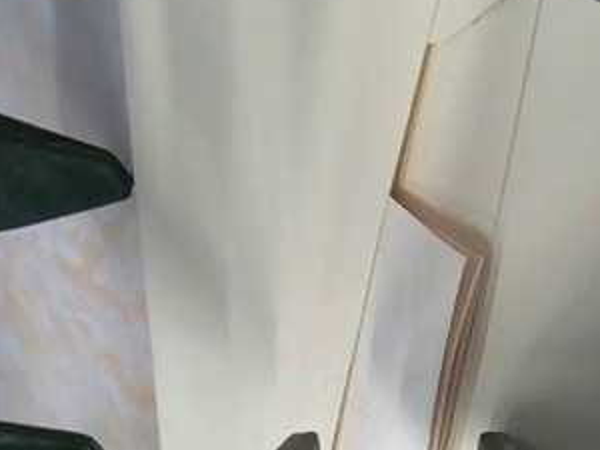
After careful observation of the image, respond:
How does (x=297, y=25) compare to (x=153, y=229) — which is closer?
(x=297, y=25)

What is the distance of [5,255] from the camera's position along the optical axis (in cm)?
35.9

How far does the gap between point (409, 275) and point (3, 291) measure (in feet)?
0.90

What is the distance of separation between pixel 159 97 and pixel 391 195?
78 millimetres

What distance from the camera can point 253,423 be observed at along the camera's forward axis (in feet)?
0.72

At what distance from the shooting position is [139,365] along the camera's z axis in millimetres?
277

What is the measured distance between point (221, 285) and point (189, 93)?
0.04 meters

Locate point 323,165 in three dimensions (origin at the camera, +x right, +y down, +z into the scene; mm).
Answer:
(5, -11, 161)

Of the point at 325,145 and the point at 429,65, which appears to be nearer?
the point at 429,65

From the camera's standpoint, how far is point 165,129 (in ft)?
0.68

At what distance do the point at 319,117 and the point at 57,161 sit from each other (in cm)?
9.1

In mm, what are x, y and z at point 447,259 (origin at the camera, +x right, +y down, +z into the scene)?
(24, 5, 137)

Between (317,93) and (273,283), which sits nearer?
(317,93)

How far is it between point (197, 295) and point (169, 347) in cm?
3.1

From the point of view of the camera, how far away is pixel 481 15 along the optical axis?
0.12 metres

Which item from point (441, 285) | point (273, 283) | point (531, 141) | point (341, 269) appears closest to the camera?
point (531, 141)

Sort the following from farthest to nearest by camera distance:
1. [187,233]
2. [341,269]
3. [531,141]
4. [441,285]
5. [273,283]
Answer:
[187,233]
[273,283]
[341,269]
[441,285]
[531,141]

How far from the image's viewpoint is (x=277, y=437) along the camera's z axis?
8.28 inches

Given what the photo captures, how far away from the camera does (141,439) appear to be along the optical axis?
11.80 inches

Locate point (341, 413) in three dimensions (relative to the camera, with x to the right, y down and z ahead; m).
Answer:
(0.009, 0.040, 0.180)

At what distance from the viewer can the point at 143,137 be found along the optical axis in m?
0.22

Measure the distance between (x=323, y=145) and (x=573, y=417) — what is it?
0.07 m

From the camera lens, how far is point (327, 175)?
0.16 meters
